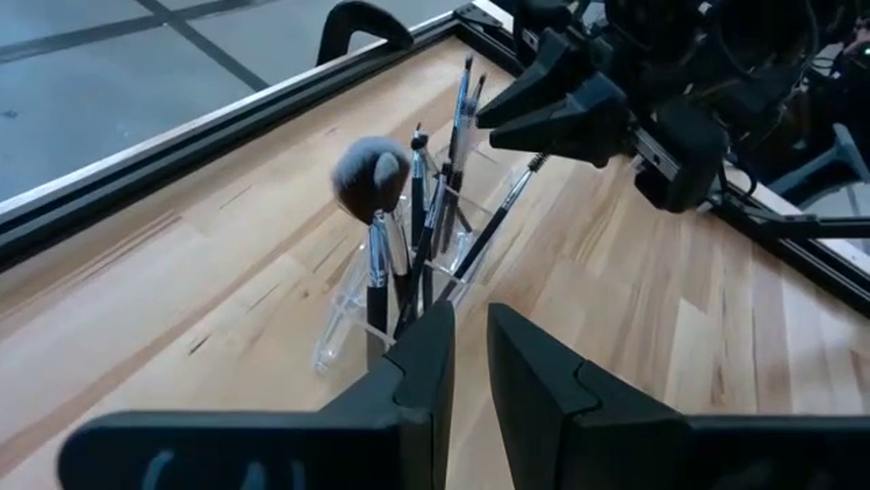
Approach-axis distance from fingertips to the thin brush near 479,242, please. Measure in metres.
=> 0.18 metres
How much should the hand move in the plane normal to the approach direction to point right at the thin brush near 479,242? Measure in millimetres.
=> right 16 millimetres and down 39 millimetres
